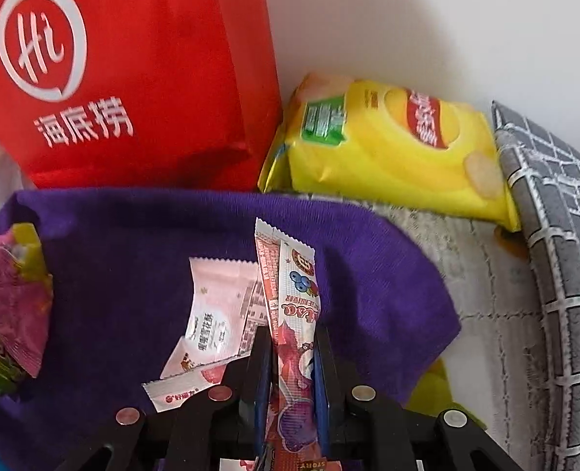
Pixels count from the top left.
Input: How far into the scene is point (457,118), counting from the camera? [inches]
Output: Somewhere near 7.5 in.
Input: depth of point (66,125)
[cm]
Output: Its depth is about 14.5 cm.
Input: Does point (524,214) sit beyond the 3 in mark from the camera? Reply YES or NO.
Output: YES.
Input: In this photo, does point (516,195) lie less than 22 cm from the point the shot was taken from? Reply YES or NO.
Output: YES.
